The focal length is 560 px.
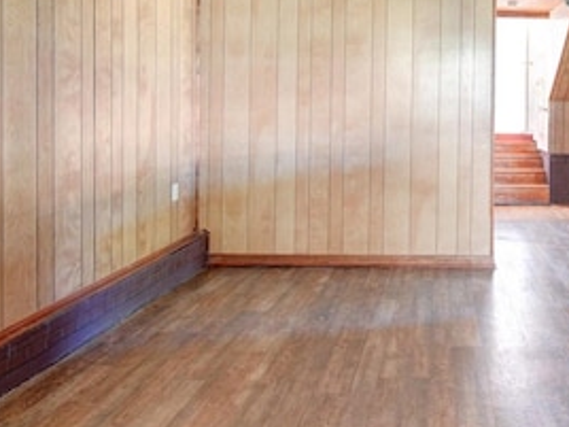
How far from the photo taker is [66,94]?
3.00 m

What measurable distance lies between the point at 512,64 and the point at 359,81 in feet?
17.9

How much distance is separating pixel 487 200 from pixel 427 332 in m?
1.42

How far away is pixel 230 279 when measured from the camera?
4234 mm

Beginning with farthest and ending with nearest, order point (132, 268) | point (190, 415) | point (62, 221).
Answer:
point (132, 268), point (62, 221), point (190, 415)

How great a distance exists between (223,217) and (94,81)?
159 centimetres

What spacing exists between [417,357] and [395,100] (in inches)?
78.2

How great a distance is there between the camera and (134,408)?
2559mm

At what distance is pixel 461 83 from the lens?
3.88 meters

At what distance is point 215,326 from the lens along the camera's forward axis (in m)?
3.36

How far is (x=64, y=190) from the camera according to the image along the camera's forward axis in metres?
3.07

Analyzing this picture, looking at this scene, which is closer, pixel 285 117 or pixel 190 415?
pixel 190 415

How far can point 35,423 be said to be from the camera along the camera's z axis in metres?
2.54

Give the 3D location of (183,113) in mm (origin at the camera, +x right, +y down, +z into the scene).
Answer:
(-667, -727, 4199)

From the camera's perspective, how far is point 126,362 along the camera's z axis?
118 inches

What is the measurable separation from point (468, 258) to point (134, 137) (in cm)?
238

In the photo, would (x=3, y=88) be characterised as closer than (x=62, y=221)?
Yes

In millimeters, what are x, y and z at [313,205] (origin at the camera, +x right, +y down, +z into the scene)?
(239, -81, 4327)

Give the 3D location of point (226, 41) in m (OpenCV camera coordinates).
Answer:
(-0.41, -1.29, 4.26)

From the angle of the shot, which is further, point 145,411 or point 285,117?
point 285,117

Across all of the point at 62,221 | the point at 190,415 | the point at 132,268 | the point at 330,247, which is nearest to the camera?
the point at 190,415

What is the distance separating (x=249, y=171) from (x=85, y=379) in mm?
1904

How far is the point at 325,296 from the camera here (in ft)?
12.2
